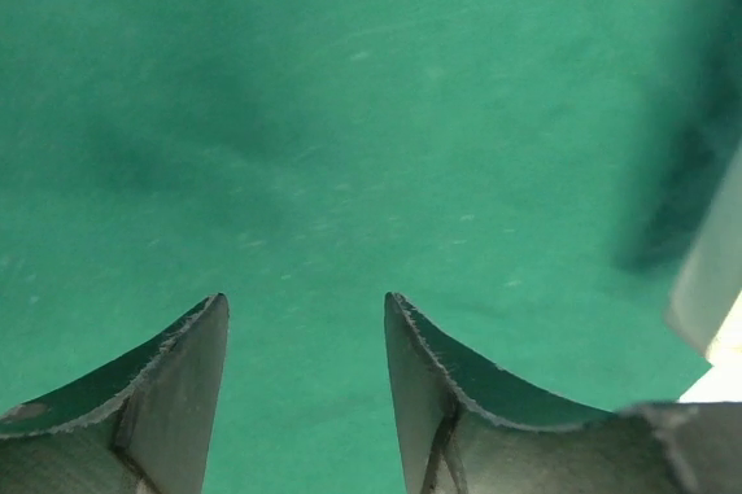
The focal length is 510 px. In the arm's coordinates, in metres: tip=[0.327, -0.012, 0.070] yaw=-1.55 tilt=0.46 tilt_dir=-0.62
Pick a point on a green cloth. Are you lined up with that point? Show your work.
Green cloth: at (302, 109)
Spot straight below the gripper: (271, 215)
Gap right in the picture ≈ 0.013 m
Gap up in the picture ≈ 0.042 m
Picture right, in the arm's axes = (cos(yaw), sin(yaw)) = (cos(-1.55), sin(-1.55)) = (0.021, -1.000)
Picture up, in the arm's axes = (-sin(yaw), cos(yaw)) = (1.000, 0.021)
Move = gap right * picture right + gap up * picture up = 0.013 * (0.021, -1.000) + 0.042 * (1.000, 0.021) = (0.042, -0.012) m
Target = tip + move = (0.327, -0.012) + (0.042, -0.012) = (0.369, -0.024) m
Distance to move = sqrt(0.042^2 + (-0.012)^2) = 0.044 m
Lined up (within 0.02 m)? 0.044 >= 0.02, so no
